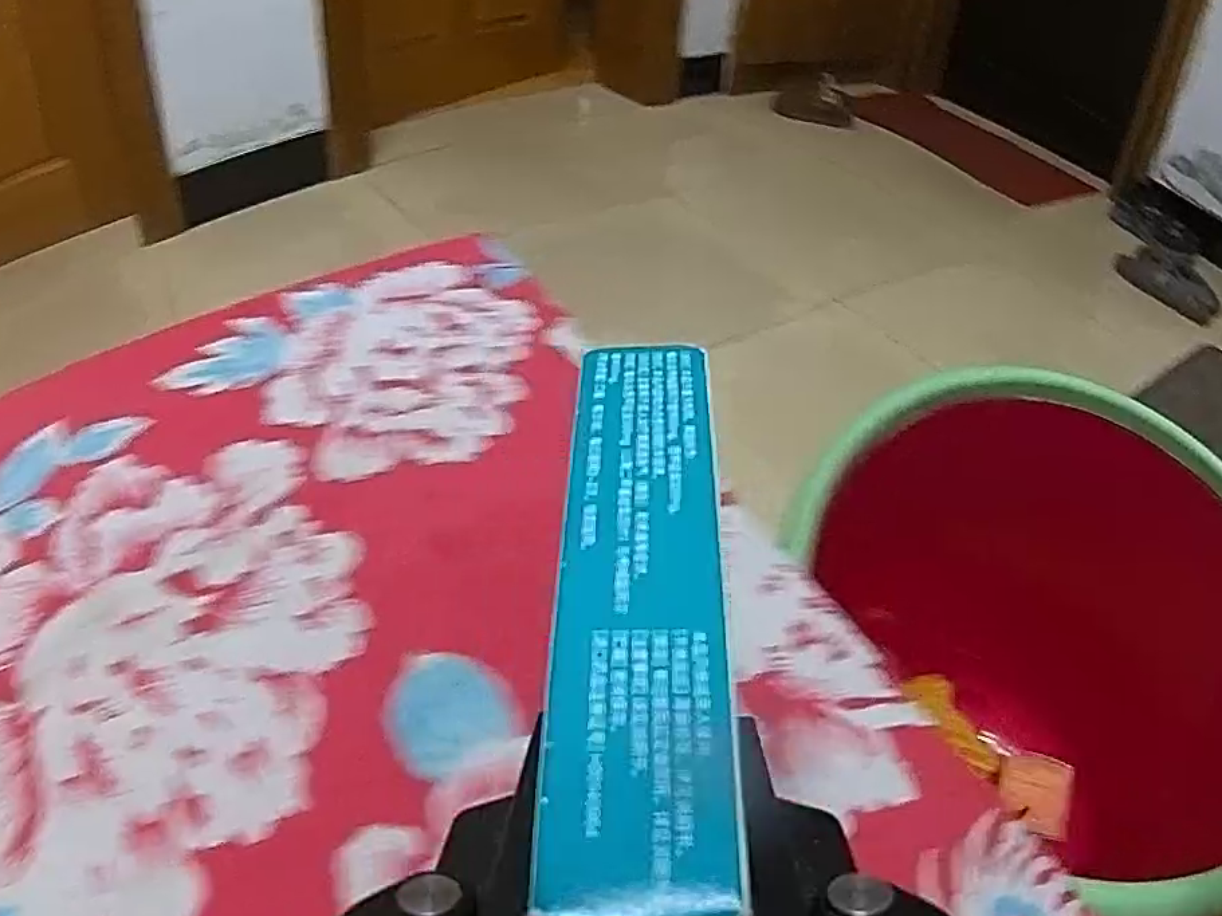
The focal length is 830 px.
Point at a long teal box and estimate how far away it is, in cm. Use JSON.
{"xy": [648, 621], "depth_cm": 9.1}
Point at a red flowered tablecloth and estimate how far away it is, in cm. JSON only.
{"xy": [38, 661], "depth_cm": 20.1}
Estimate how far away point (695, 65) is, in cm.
206.1
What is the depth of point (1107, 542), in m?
0.374
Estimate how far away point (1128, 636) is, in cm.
38.6
